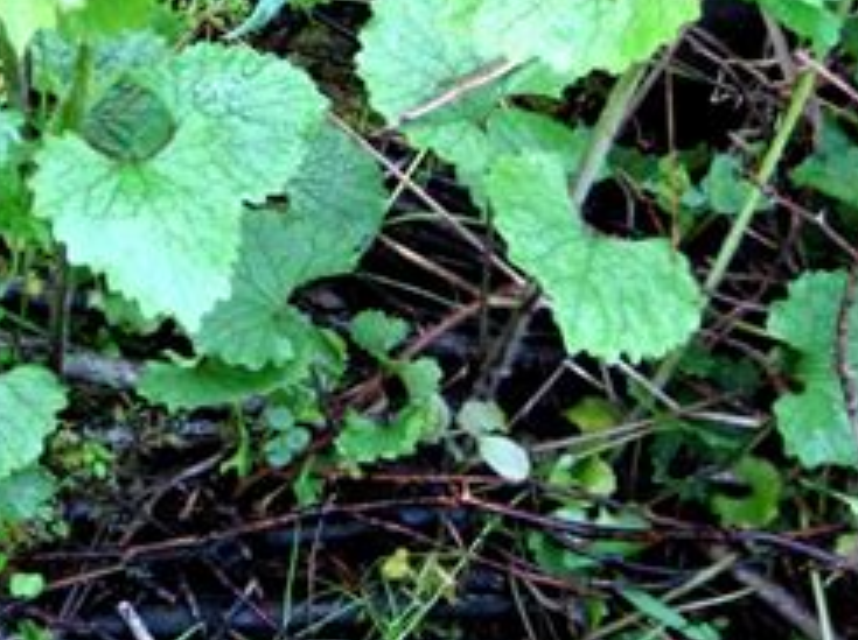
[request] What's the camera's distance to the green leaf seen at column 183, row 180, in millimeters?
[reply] 699 mm.
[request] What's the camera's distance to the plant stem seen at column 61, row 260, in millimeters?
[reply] 776 mm.
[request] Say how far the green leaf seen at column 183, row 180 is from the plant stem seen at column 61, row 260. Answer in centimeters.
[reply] 8.6 cm.
